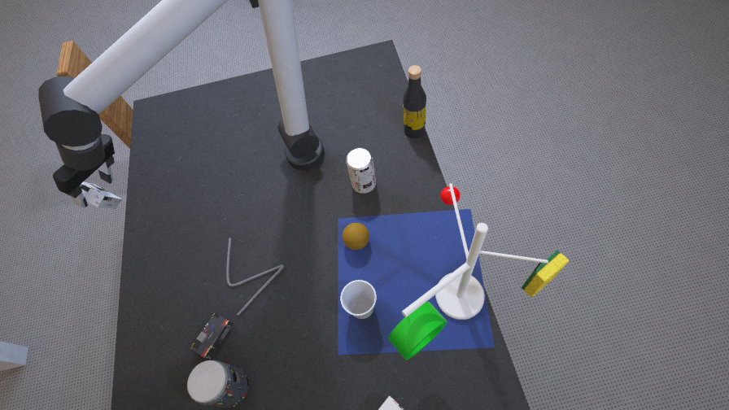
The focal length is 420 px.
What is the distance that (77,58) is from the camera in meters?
1.52

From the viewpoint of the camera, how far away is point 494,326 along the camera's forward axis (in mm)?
930

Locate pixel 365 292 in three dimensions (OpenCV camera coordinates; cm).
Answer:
(0.3, 20.1, 96.6)

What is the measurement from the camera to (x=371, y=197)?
1.12m

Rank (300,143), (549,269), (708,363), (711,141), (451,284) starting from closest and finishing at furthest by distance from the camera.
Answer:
(549,269) → (451,284) → (300,143) → (708,363) → (711,141)

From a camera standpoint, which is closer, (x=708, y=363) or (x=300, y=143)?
(x=300, y=143)

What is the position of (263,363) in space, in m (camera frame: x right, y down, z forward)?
(-0.228, 0.356, 0.944)

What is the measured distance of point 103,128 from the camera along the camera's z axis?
7.618ft

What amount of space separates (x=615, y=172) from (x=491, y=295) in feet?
2.70

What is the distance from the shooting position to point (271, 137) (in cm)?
125.3

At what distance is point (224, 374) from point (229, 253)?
1.119 feet

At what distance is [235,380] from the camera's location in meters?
0.85

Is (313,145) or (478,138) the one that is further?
(478,138)

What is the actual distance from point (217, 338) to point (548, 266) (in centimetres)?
71.6

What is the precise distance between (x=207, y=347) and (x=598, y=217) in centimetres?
160.6

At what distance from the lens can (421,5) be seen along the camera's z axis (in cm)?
254.0

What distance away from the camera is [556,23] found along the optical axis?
2349 millimetres
